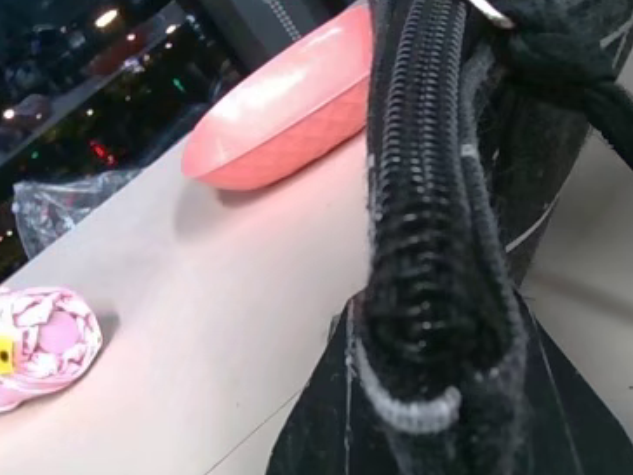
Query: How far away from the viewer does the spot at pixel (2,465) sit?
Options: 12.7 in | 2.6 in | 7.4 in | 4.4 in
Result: 12.7 in
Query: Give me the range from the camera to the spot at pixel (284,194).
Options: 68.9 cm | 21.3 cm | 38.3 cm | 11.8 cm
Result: 38.3 cm
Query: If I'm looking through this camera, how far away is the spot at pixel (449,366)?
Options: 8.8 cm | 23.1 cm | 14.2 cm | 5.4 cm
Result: 5.4 cm
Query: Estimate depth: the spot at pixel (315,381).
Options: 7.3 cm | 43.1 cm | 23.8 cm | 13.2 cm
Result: 7.3 cm
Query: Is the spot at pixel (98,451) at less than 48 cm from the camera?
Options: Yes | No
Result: Yes
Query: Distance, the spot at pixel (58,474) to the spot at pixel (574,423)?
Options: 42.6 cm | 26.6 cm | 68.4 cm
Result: 26.6 cm
